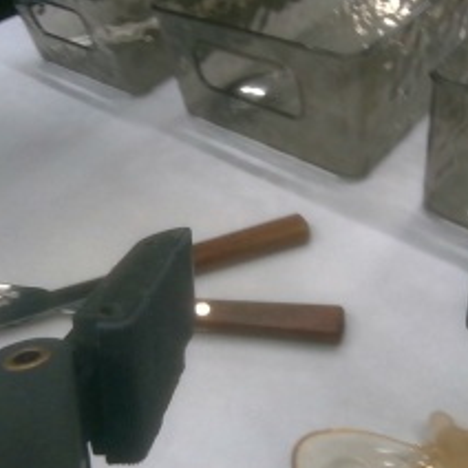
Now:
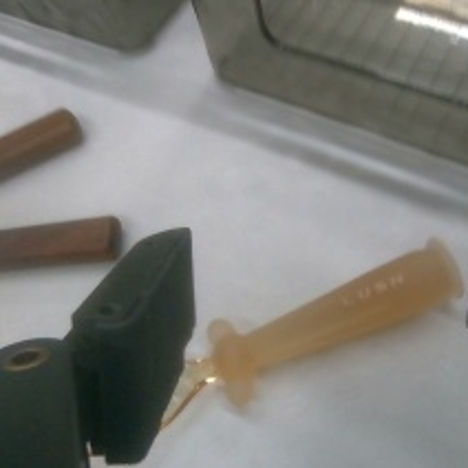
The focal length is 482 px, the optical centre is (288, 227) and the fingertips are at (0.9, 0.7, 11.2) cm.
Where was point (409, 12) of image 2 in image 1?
out of view
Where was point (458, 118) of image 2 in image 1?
out of view
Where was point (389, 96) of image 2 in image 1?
out of view
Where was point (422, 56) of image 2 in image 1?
out of view
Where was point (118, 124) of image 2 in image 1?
[337, 233]
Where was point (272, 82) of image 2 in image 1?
out of view
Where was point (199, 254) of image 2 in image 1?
[413, 353]
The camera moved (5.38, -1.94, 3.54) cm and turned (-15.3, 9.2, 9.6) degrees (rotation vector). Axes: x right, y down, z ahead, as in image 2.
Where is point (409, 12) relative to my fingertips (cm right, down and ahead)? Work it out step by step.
Same point in image 1: out of view, so can't triangulate
Depth by eye ≈ 13.7 cm
Right of the camera = (x − centre x) × depth / focal length = (409 − 288) × 13.7 / 482 = 3.4 cm
Down from the camera = (y − centre y) × depth / focal length = (12 − 227) × 13.7 / 482 = -6.1 cm
From the fingertips = (right, down, depth) − fingertips = (3.4, -6.1, 13.7) − (0.9, 0.7, 11.2) = (2.5, -6.8, 2.5) cm
Is that point where the fingertips would close? no
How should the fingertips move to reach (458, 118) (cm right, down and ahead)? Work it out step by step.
Same point in image 1: out of view, so can't triangulate
Depth by eye ≈ 16.1 cm
Right of the camera = (x − centre x) × depth / focal length = (458 − 288) × 16.1 / 482 = 5.7 cm
Down from the camera = (y − centre y) × depth / focal length = (118 − 227) × 16.1 / 482 = -3.6 cm
From the fingertips = (right, down, depth) − fingertips = (5.7, -3.6, 16.1) − (0.9, 0.7, 11.2) = (4.8, -4.3, 4.9) cm
Is that point where the fingertips would close? no
